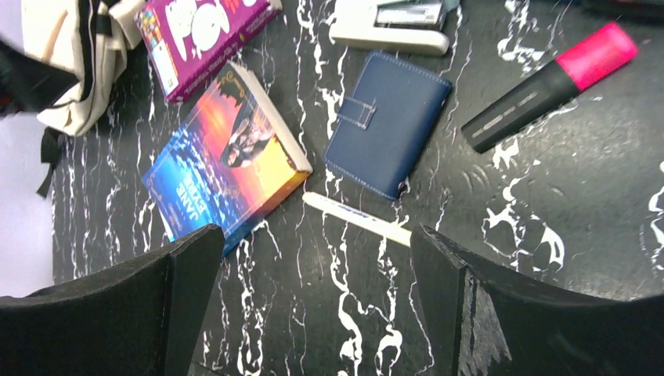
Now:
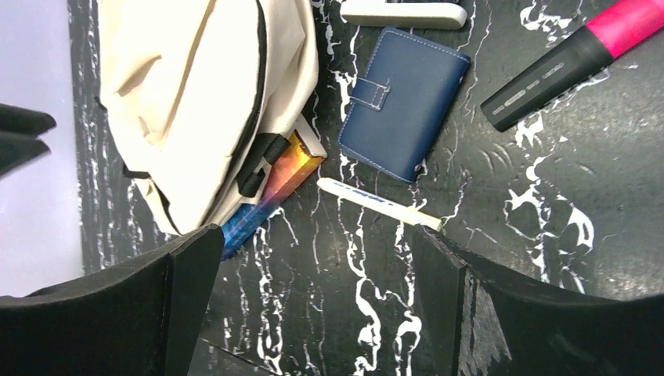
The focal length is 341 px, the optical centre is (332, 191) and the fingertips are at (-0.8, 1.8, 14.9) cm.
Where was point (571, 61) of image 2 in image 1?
[543, 91]
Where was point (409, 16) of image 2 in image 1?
[395, 41]
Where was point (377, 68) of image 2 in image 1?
[363, 88]
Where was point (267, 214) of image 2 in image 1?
[251, 227]
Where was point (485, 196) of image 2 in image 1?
[465, 214]
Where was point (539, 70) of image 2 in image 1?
[515, 98]
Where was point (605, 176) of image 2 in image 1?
[574, 198]
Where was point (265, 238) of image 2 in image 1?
[249, 251]
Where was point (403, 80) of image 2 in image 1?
[389, 100]
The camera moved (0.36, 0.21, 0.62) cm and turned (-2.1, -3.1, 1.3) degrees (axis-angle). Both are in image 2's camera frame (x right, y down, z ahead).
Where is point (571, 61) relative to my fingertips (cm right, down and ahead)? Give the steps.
Match in image 1: (543, 91)
Lens distortion: small
Without the rotation = (543, 91) rotated by (2.1, 3.1, -1.3) degrees = (570, 68)
Disparity in y = 68 - 61 = 7 px, too small to triangulate
Estimated depth ≈ 20.4 cm
Right of the camera ≈ 14.5 cm
Down from the camera ≈ -7.9 cm
From the fingertips = (right, down, depth) - fingertips = (14.5, -7.9, 20.4) - (-0.8, 1.8, 14.9) = (15.3, -9.7, 5.5) cm
Between the fingers? no
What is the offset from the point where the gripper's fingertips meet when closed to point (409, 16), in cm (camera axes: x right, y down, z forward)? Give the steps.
Match in image 1: (395, 41)
Lens distortion: small
Without the rotation = (395, 41) rotated by (2.1, 3.1, -1.3) degrees = (412, 22)
Disparity in y = 22 - 16 = 6 px, too small to triangulate
Estimated depth ≈ 25.0 cm
Right of the camera ≈ 5.7 cm
Down from the camera ≈ -13.0 cm
From the fingertips = (right, down, depth) - fingertips = (5.7, -13.0, 25.0) - (-0.8, 1.8, 14.9) = (6.5, -14.8, 10.1) cm
Between the fingers? no
